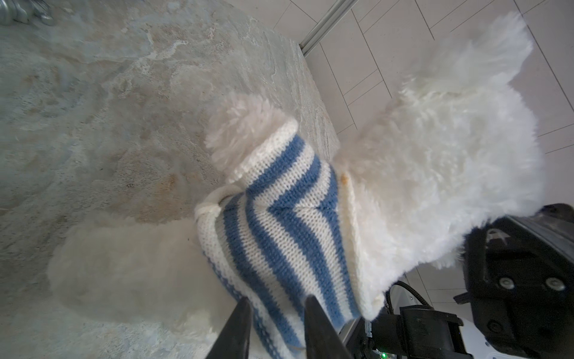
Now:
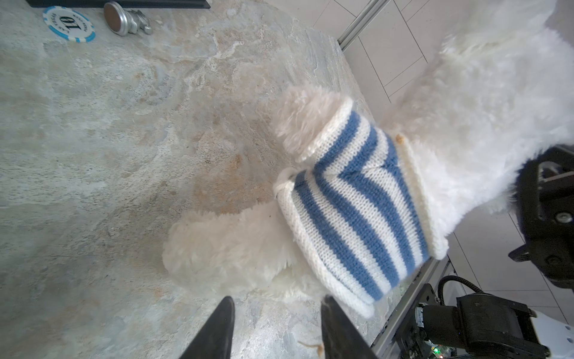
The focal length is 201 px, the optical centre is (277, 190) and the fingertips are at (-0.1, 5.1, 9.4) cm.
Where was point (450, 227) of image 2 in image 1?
[385, 286]
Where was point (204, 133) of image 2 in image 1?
[128, 151]
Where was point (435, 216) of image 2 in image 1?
[365, 276]
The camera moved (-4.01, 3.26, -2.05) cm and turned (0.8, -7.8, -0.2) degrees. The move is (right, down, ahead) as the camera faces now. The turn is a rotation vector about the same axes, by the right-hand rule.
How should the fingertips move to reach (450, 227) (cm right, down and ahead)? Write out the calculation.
Same point in image 1: (385, 286)
Lens distortion: small
Without the rotation = (385, 286) rotated by (-0.8, 7.8, 0.2) degrees = (424, 299)
Parallax in y = 299 − 227 = 72 px
Pixels from centre = 299 − 190 = 109 px
Depth = (focal length × move down − pixels from centre × move ahead) / parallax = (201 × 3.26 − 109 × (-2.05)) / 72 = (655.26 − (-223.45)) / 72 = 878.71 / 72 = 12.2 cm
Right of the camera ≈ 10.6 cm
Down from the camera ≈ 2.1 cm
Offset = (right, down, depth) − fingertips = (10.6, 2.1, 12.2) − (-0.1, 5.1, 9.4) = (10.7, -3.0, 2.8) cm
Between the fingers? no
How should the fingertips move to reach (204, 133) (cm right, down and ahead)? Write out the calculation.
Same point in image 1: (128, 151)
Lens distortion: small
Without the rotation = (128, 151) rotated by (-0.8, 7.8, 0.2) degrees = (167, 157)
Parallax in x = 167 − 204 = -37 px
Pixels from centre = 167 − 277 = -110 px
Depth = (focal length × move right − pixels from centre × move ahead) / parallax = (201 × (-4.01) − (-110) × (-2.05)) / (-37) = (-806.01 − 225.5) / (-37) = -1031.51 / (-37) = 27.9 cm
Right of the camera ≈ -10.0 cm
Down from the camera ≈ -7.4 cm
Offset = (right, down, depth) − fingertips = (-10.0, -7.4, 27.9) − (-0.1, 5.1, 9.4) = (-9.9, -12.5, 18.5) cm
Between the fingers? no
